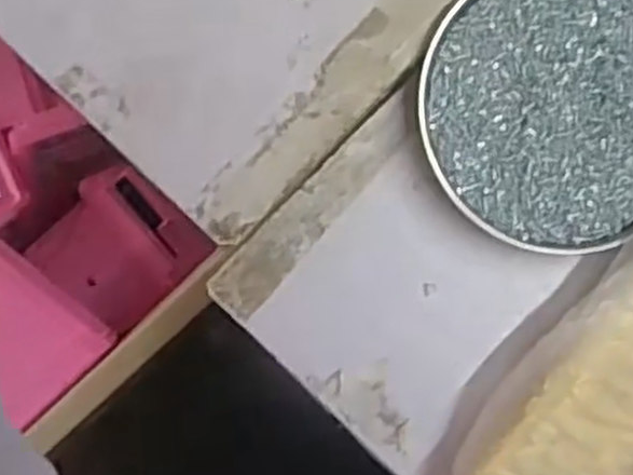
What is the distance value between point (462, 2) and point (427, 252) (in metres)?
0.119

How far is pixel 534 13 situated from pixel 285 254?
16.6 cm

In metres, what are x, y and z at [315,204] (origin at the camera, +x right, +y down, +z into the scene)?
(0.000, -0.016, 0.425)

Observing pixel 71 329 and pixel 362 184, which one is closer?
pixel 362 184

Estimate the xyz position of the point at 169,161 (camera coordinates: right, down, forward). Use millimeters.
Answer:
(-68, -35, 421)

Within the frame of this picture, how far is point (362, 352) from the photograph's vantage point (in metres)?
0.424

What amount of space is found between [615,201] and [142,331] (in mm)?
403

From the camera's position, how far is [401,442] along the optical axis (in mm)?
420

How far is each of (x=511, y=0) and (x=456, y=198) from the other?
0.096 metres

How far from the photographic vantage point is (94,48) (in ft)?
1.390

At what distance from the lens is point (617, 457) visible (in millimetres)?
390

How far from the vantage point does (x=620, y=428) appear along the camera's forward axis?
15.35 inches

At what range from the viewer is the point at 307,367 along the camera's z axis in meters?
0.425

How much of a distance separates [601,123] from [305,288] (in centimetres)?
16.4

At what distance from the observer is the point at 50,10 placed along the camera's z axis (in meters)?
0.425

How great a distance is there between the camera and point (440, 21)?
41.0 centimetres

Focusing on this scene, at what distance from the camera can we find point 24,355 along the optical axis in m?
0.676

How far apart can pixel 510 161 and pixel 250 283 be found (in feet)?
0.459

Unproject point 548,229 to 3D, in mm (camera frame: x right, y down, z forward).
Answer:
(112, -4, 406)

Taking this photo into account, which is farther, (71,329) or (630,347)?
(71,329)
